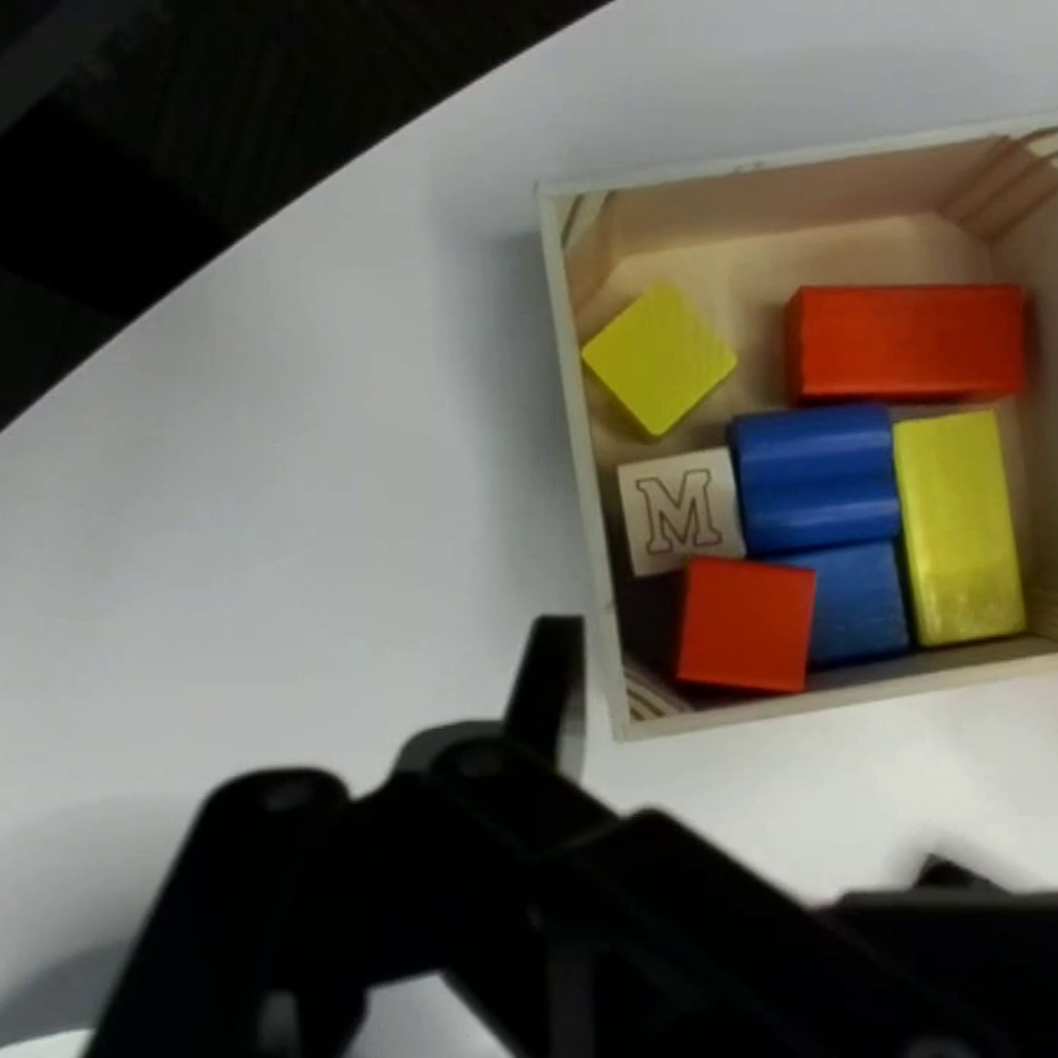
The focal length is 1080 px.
**Question:** dist the pale block @ <679, 487> to the small yellow block @ <947, 450>? Answer in centimeters.
**Answer:** Around 7.1 centimetres.

**Question:** Would you mind estimating how wide the orange-red block @ <888, 343> is? Answer in centimeters.
**Answer:** Around 3.0 centimetres across.

**Question:** Tell me the distance between the camera and the orange-red block @ <888, 343>. Answer in centimeters.
**Answer:** Roughly 28.3 centimetres from the viewpoint.

